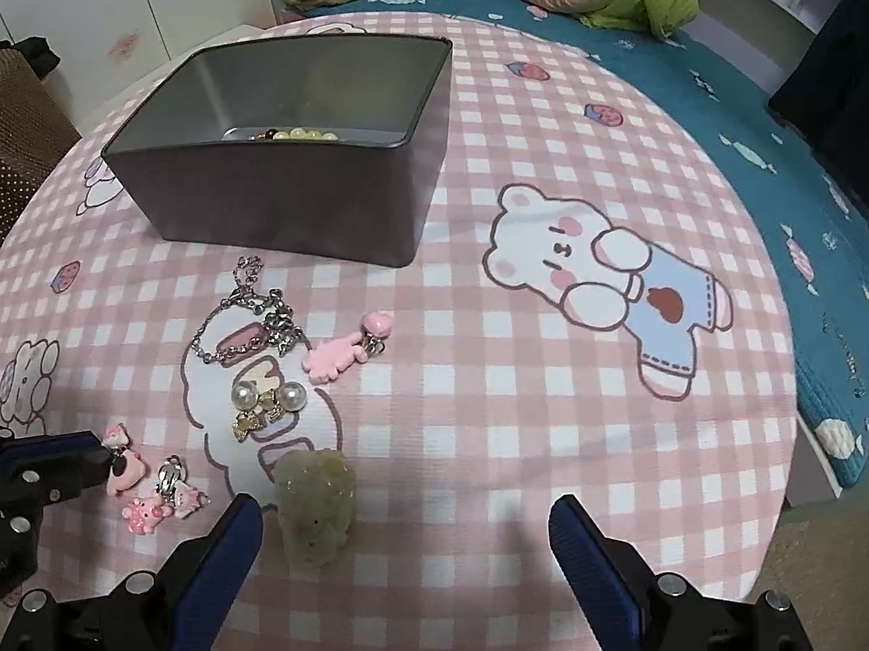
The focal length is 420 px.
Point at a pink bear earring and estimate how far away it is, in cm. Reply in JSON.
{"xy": [332, 356], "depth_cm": 16.1}
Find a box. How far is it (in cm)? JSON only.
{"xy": [193, 161], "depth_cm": 12.9}
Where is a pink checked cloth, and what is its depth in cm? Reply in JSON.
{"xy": [590, 277], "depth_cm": 17.4}
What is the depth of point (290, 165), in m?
0.127
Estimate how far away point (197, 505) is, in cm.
14.8
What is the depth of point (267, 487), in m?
0.150
